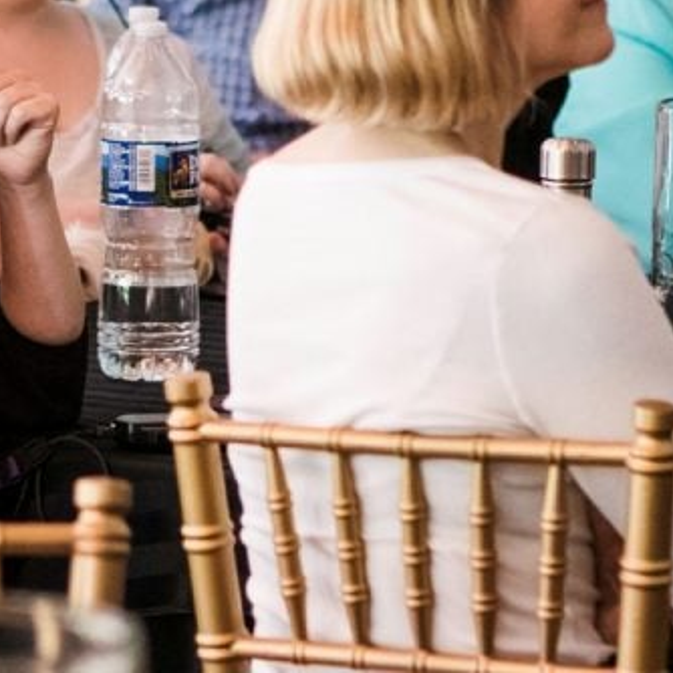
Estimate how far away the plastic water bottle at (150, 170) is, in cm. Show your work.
Opposite edges: (152, 7), (147, 382)
Physical size ≈ 40.9 cm
Size in the image = sqrt((152 - 147)^2 + (382 - 7)^2) = 375 px
Focal length ≈ 4740 px
Depth = focal length * physical size / size in the image = 4740 * 40.9 / 375 = 517.0 cm
